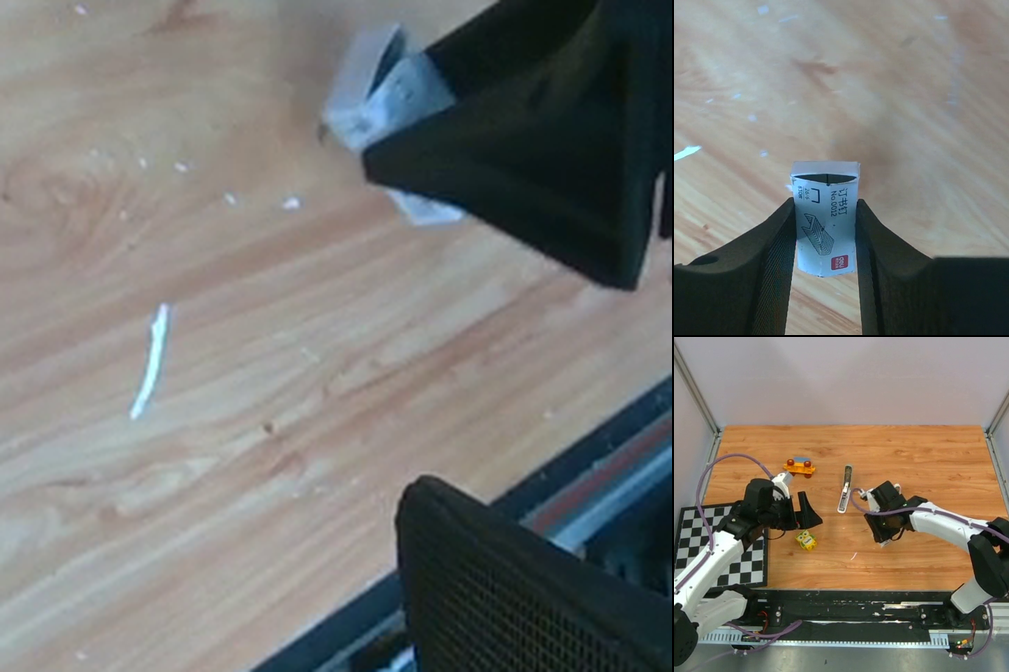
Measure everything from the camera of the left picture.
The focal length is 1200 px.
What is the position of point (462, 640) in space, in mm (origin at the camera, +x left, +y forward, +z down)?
(-12, 127, 31)

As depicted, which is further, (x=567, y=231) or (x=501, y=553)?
(x=567, y=231)

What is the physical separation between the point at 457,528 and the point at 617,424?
16.57 inches

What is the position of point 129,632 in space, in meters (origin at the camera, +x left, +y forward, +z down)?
(0.061, 0.347, 0.087)

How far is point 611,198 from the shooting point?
0.313m

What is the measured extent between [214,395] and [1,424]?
0.076 meters

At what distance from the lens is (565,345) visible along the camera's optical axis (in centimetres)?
50.1

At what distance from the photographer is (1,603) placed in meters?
0.312

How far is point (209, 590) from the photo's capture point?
0.369 meters

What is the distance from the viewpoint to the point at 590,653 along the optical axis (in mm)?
99

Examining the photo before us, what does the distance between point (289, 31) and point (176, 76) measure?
4.8cm

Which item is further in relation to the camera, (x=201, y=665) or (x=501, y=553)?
(x=201, y=665)

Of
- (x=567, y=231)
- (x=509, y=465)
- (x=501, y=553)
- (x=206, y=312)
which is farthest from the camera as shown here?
(x=509, y=465)

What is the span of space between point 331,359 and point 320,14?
0.358 ft

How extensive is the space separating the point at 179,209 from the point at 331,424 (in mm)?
96

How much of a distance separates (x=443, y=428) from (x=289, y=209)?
11.1cm

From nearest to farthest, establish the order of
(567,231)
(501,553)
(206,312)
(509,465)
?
(501,553) → (567,231) → (206,312) → (509,465)

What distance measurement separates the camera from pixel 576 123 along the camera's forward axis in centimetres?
30.1

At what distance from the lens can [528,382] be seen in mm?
484

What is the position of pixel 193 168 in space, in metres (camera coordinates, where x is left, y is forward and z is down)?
(0.042, 0.348, -0.049)

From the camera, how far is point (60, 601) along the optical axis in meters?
0.327

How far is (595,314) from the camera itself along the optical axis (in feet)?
1.688

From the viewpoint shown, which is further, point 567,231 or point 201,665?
point 201,665
